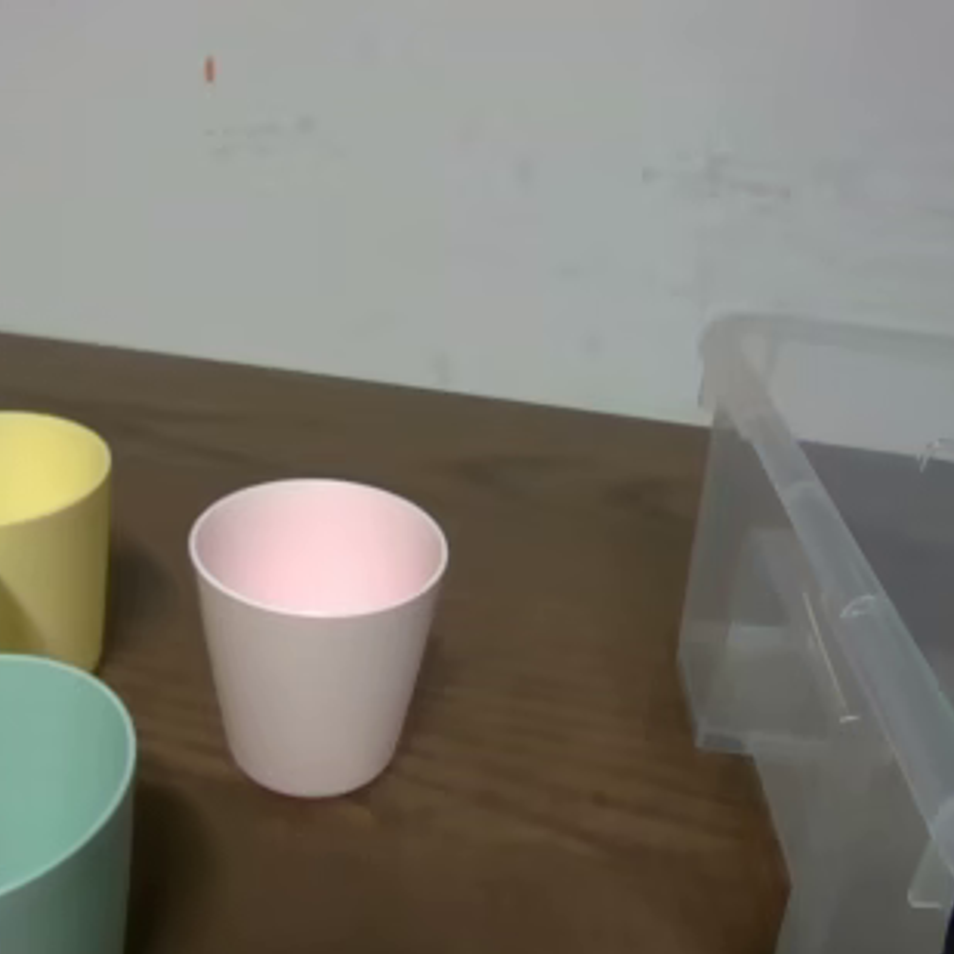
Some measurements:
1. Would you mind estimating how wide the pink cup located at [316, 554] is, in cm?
6.7 centimeters
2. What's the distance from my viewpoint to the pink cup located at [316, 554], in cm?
34.2 centimeters
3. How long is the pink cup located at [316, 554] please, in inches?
4.0 inches
